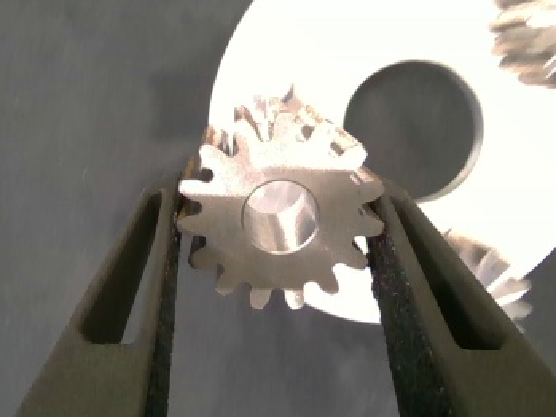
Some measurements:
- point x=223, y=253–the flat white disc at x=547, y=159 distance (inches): 5
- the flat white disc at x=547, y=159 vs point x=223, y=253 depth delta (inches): 3
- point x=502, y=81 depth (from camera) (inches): 7
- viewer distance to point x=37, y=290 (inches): 7
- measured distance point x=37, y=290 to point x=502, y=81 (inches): 7
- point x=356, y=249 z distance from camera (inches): 4
